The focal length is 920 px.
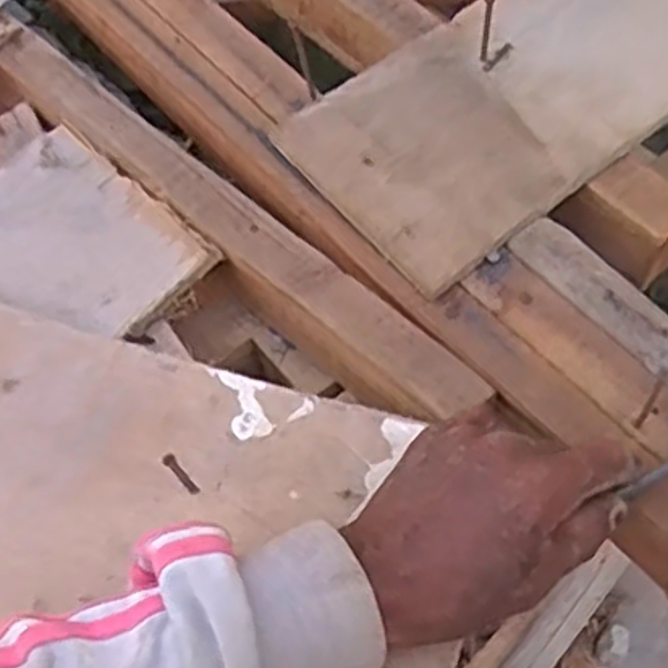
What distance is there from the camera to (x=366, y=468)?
17.65 inches

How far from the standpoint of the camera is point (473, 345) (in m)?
0.48

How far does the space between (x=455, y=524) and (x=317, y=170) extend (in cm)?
24.8

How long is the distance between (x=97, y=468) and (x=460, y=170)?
256 millimetres

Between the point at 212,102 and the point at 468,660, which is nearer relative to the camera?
the point at 212,102

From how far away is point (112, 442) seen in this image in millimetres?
461

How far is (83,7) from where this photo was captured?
0.65 meters

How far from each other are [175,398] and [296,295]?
0.08 meters

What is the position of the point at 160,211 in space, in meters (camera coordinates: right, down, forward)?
(-0.098, -0.069, 0.546)

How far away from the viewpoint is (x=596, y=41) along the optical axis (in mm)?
570

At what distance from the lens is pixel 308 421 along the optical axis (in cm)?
46.5

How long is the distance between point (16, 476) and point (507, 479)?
9.43 inches

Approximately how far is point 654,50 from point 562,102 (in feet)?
0.23

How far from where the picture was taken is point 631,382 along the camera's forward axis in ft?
1.49

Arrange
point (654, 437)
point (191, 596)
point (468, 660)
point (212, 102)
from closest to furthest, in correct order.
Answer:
point (191, 596)
point (654, 437)
point (212, 102)
point (468, 660)

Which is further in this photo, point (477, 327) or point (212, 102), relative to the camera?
point (212, 102)

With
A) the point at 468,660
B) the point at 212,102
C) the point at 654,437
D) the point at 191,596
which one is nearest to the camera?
the point at 191,596

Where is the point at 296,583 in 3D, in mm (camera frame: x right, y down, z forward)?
(-15, 99, 361)

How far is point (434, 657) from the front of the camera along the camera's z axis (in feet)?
1.28

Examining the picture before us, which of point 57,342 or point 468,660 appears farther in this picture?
point 468,660

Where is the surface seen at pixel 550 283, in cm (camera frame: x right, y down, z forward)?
(11.6, -2.7, 49.3)

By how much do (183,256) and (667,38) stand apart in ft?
1.05

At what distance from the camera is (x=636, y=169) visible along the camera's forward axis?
53.5 cm
